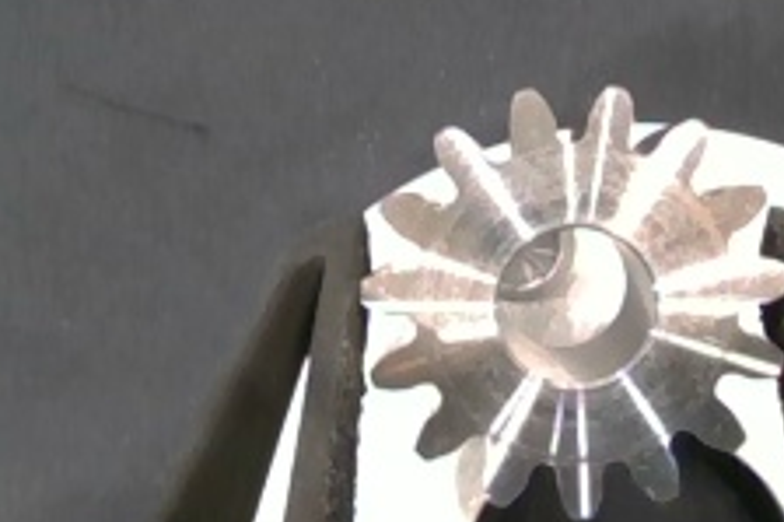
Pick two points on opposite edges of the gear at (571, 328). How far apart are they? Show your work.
Actual size: about 3.7 cm
Endpoints: (547, 465), (615, 89)
Size in the image = sqrt((615 - 547)^2 + (465 - 89)^2) = 382 px
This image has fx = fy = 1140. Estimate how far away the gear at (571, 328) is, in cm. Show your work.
Distance from the camera = focal length * actual size / size in the image = 1140 * 3.7 / 382 = 11.0 cm
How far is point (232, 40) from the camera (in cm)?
18.1
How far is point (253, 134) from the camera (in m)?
0.182
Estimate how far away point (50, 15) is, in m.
0.184
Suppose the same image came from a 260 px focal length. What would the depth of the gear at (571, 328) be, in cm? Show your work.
Distance from the camera = focal length * actual size / size in the image = 260 * 3.7 / 382 = 2.5 cm
